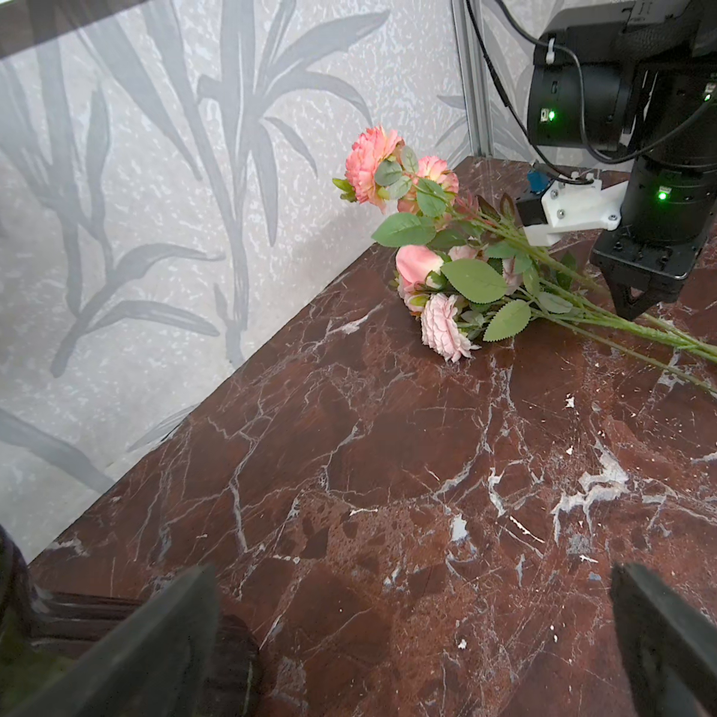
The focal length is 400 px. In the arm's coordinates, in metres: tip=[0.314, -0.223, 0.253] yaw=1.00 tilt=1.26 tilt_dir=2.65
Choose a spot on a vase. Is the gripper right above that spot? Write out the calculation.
Vase: pixel (35, 627)
Going straight down, the gripper lands at: (509, 709)
Error right in the picture ≈ -0.206 m
Error up in the picture ≈ 0.019 m
Picture right, in the arm's axes = (cos(yaw), sin(yaw)) = (cos(1.00), sin(1.00)) = (0.540, 0.841)
Picture up, in the arm's axes = (-sin(yaw), cos(yaw)) = (-0.841, 0.540)
Move = error right × picture right + error up × picture up = -0.206 × (0.540, 0.841) + 0.019 × (-0.841, 0.540) = (-0.127, -0.163) m
Target = tip + move = (0.314, -0.223) + (-0.127, -0.163) = (0.187, -0.386) m
Distance to move = √((-0.127)² + (-0.163)²) = 0.207 m
Lined up (within 0.02 m)? 0.207 ≥ 0.02, so no
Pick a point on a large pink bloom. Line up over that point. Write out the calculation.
Large pink bloom: pixel (378, 143)
Going straight down, the gripper lands at: (509, 709)
Error right in the picture ≈ -0.045 m
Error up in the picture ≈ 0.401 m
Picture right, in the arm's axes = (cos(yaw), sin(yaw)) = (cos(1.00), sin(1.00)) = (0.540, 0.841)
Picture up, in the arm's axes = (-sin(yaw), cos(yaw)) = (-0.841, 0.540)
Move = error right × picture right + error up × picture up = -0.045 × (0.540, 0.841) + 0.401 × (-0.841, 0.540) = (-0.362, 0.179) m
Target = tip + move = (0.314, -0.223) + (-0.362, 0.179) = (-0.048, -0.044) m
Distance to move = √((-0.362)² + 0.179²) = 0.404 m
Lined up before moving (within 0.02 m)? 0.404 ≥ 0.02, so no
